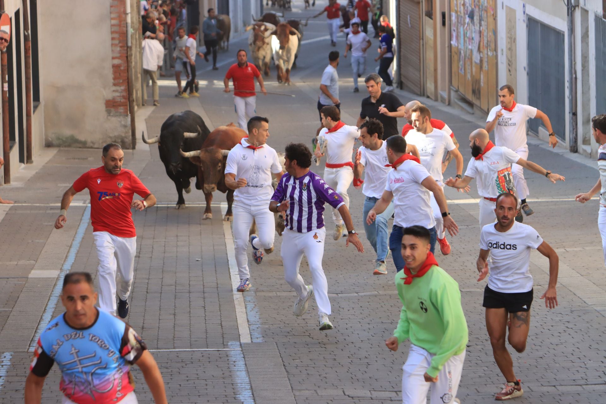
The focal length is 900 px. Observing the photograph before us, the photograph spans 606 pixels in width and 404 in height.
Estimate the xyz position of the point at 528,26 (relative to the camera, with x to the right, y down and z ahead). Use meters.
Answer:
(5.36, -4.17, 21.38)

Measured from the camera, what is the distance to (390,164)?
929 centimetres

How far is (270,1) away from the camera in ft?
235

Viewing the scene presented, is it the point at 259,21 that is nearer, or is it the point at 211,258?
the point at 211,258

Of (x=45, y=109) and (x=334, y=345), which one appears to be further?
(x=45, y=109)

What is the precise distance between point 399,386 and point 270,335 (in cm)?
176

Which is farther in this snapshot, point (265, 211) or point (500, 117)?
point (500, 117)

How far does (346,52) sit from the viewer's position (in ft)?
115

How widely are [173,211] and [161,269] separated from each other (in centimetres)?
367

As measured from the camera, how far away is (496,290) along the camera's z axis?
7035 millimetres

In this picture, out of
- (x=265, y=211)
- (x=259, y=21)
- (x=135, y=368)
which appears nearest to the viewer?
(x=135, y=368)

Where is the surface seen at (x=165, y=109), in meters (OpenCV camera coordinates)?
(-4.06, -2.73, 26.64)

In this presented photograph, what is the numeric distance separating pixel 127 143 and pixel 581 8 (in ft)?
34.0

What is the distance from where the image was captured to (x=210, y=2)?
146ft

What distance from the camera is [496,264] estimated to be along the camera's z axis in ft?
23.2

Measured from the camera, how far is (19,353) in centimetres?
819

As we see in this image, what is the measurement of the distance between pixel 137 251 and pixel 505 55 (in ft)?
45.1

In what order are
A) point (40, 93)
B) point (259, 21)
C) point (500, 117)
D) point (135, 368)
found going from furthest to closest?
point (259, 21) > point (40, 93) > point (500, 117) > point (135, 368)

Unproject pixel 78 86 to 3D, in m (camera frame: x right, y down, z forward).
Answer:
(-5.16, -2.66, 20.73)

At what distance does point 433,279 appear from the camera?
5.71m

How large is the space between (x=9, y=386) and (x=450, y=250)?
5.84 meters

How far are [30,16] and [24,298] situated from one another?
39.3 ft

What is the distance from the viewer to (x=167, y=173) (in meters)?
15.5
